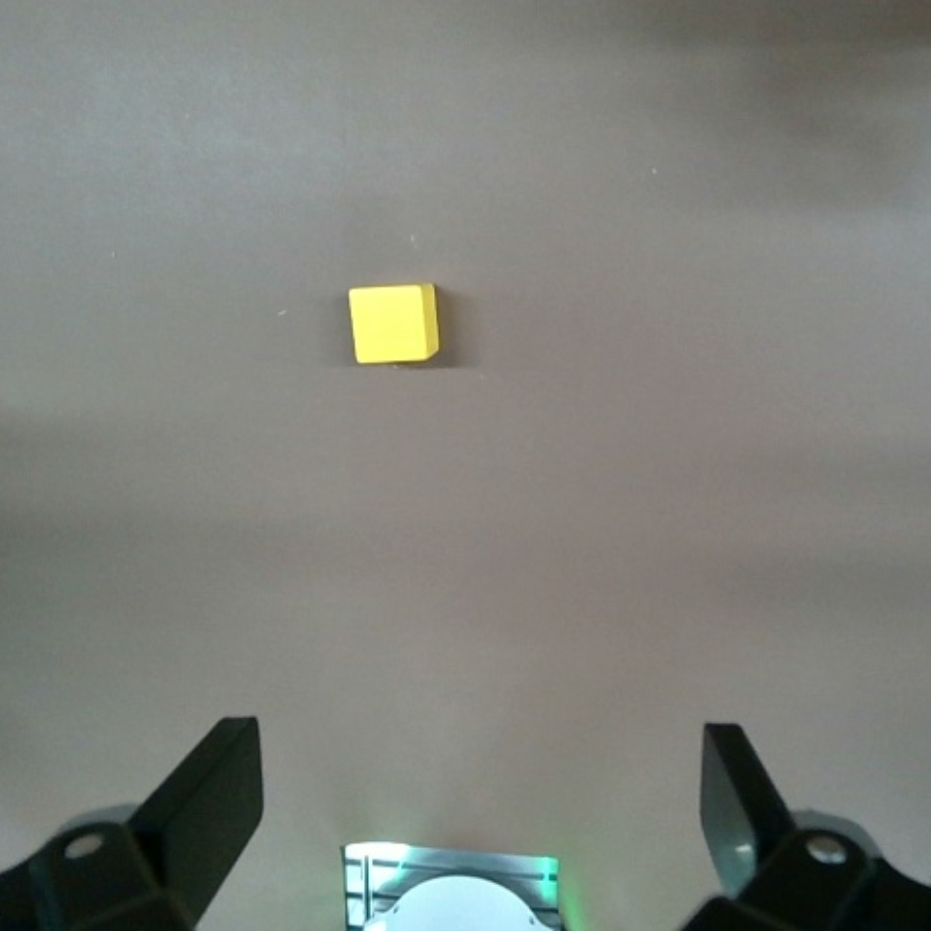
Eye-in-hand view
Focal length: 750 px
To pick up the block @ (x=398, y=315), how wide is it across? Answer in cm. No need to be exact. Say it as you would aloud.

six centimetres

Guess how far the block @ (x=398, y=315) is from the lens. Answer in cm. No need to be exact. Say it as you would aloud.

fifty centimetres

